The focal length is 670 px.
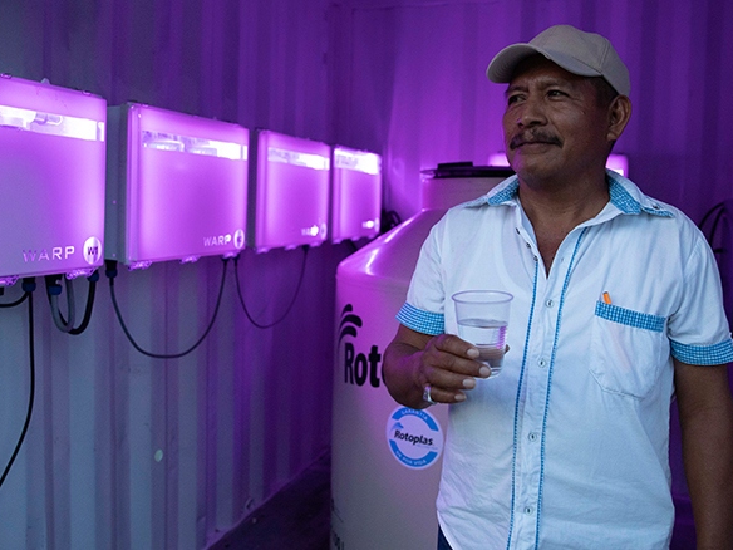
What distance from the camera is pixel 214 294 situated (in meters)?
2.69

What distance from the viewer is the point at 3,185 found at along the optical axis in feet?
4.95

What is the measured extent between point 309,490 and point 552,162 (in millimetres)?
2575

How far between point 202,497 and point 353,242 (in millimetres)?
1635

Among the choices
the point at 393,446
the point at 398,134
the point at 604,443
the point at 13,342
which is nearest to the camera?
the point at 604,443

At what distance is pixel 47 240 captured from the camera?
5.34ft

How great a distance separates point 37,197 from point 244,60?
1431 mm

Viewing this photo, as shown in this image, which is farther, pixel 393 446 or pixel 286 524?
pixel 286 524

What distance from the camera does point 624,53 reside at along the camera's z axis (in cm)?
337

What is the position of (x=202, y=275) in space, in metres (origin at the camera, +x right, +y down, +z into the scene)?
(-0.64, 0.00, 2.60)

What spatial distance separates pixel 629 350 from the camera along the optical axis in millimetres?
1191

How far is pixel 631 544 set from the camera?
1.19 meters

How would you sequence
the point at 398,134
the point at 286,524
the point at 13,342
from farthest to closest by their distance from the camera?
the point at 398,134 → the point at 286,524 → the point at 13,342

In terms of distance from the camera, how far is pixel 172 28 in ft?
7.70

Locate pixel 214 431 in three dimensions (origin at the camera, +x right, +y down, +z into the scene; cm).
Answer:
(-63, 65, 277)

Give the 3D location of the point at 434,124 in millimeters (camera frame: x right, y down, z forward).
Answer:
(381, -836, 3739)

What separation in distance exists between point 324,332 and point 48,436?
1942 millimetres

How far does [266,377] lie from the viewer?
317cm

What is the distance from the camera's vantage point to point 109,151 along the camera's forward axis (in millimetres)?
1958

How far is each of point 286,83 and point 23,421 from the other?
194 cm

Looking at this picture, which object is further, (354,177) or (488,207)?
(354,177)

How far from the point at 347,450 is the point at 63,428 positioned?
3.09ft

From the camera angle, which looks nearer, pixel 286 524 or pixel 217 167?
pixel 217 167
